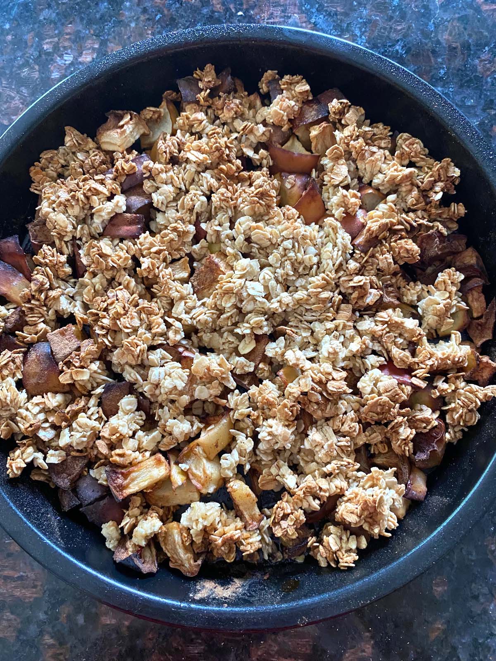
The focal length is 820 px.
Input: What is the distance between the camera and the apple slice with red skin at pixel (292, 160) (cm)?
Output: approximately 40.8 cm
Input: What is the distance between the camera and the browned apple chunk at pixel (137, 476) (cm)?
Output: approximately 36.9 cm
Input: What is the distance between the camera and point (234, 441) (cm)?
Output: approximately 38.2 cm
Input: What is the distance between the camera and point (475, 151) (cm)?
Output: approximately 38.2 cm
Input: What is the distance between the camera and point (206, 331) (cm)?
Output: approximately 39.0 cm
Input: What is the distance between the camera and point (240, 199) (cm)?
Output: approximately 39.6 cm
